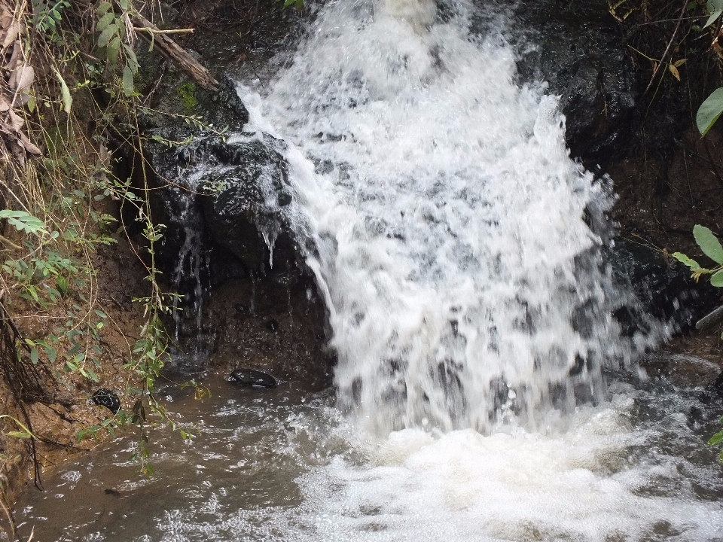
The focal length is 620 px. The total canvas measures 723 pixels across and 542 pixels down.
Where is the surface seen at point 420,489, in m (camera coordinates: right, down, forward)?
(0.24, 0.90, 2.57)

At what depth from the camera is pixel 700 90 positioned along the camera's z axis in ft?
13.0

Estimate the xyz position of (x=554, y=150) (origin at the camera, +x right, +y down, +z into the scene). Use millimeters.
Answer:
(1218, -762, 3941)

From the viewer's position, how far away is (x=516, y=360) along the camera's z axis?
3.39 m

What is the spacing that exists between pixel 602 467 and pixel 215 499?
64.7 inches

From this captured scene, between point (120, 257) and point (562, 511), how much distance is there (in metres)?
2.59

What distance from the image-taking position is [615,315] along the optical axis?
12.4 ft

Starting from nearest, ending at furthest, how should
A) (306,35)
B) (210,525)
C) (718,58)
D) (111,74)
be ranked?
(210,525) → (111,74) → (718,58) → (306,35)

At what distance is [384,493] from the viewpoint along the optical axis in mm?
2551

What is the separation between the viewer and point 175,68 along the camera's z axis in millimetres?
4086

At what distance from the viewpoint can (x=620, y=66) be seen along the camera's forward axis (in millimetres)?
4070

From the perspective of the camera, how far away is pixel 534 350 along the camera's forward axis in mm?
3428

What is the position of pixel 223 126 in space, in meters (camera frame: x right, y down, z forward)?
(-0.85, -0.89, 3.85)

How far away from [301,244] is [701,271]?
2062 mm

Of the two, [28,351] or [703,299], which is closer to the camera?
[28,351]

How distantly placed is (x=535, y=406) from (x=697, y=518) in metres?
1.04

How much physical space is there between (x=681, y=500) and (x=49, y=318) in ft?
8.89

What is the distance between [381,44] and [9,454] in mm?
3460

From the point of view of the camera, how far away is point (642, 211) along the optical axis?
13.3ft

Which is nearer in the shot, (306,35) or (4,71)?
(4,71)

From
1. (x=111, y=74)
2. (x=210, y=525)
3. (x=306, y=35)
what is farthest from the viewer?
(x=306, y=35)

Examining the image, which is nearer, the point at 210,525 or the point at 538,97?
the point at 210,525

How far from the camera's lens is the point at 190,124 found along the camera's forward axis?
12.1 ft
